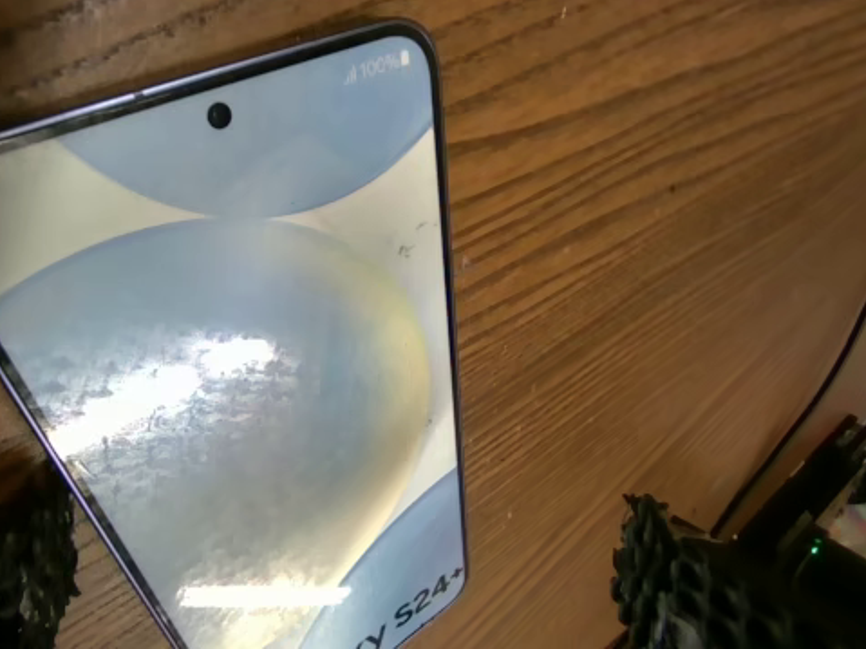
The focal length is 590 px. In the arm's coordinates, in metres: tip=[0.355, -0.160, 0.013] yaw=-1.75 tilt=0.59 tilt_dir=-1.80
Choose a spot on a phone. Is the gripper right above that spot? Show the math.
Phone: pixel (187, 239)
Going straight down, the gripper lands at: (282, 458)
Error right in the image ≈ -0.012 m
Error up in the image ≈ 0.047 m
Image right, in the arm's axes = (cos(yaw), sin(yaw)) = (cos(-1.75), sin(-1.75)) = (-0.178, -0.984)
Image up, in the arm's axes = (-sin(yaw), cos(yaw)) = (0.984, -0.178)
Move = error right × image right + error up × image up = -0.012 × (-0.178, -0.984) + 0.047 × (0.984, -0.178) = (0.048, 0.003) m
Goal = tip + move = (0.355, -0.160) + (0.048, 0.003) = (0.403, -0.157) m
Distance to move = √(0.048² + 0.003²) = 0.048 m
Lined up (within 0.02 m)? 0.048 ≥ 0.02, so no
